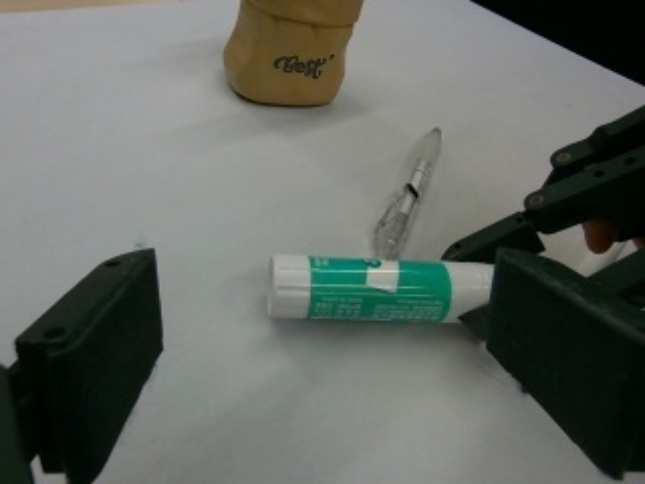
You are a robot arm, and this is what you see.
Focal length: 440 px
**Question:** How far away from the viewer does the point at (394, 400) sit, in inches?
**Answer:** 6.7 inches.

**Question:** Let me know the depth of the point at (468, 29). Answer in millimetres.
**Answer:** 518 millimetres.

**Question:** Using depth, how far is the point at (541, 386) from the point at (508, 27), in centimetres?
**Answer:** 59.2 centimetres.

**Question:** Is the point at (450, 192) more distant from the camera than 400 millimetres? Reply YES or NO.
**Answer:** NO.

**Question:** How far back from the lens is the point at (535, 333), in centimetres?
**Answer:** 8.6 centimetres.

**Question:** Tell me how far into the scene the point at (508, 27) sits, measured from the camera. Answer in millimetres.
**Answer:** 562 millimetres.

